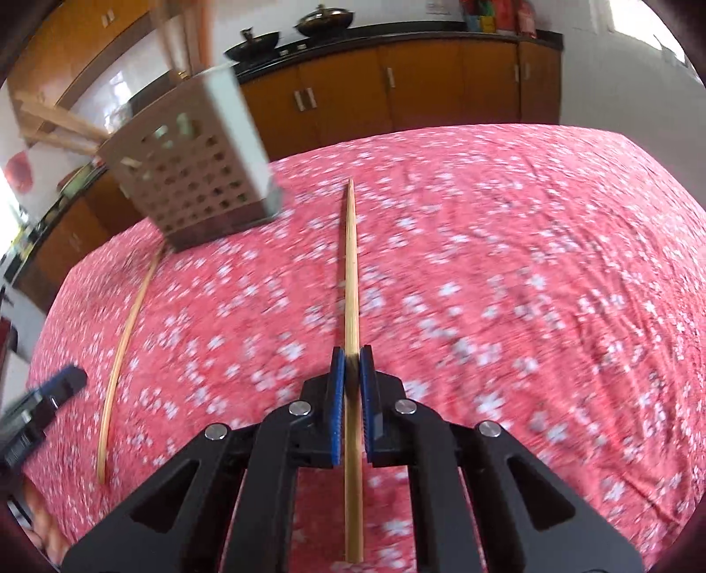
(1) Depth to the spot at pixel x=244, y=441, please.
Options: 6.3 centimeters | 3.1 centimeters | 4.4 centimeters
Solution: 6.3 centimeters
(2) The spot at pixel x=337, y=323 — depth?
Options: 6.8 centimeters | 14.9 centimeters | 32.8 centimeters
Solution: 14.9 centimeters
(3) What distance separates the spot at pixel x=384, y=207 from the camera?
Options: 65.1 centimeters | 36.7 centimeters | 20.7 centimeters
Solution: 20.7 centimeters
(4) Is the spot at pixel x=354, y=280 more remote from the camera than the spot at pixel x=272, y=474?
Options: No | Yes
Solution: Yes
(5) Checking: how far is the spot at pixel x=496, y=122 from my camera right now?
Options: 187.7 centimeters | 118.6 centimeters
Solution: 118.6 centimeters
(6) camera to the spot at pixel x=170, y=292 distance pls
Options: 20.4 centimeters | 10.0 centimeters | 84.4 centimeters | 41.5 centimeters
Solution: 20.4 centimeters
(7) How far off is the spot at pixel x=384, y=207 from the spot at pixel x=244, y=441?
Options: 10.0 centimeters | 18.6 centimeters
Solution: 18.6 centimeters
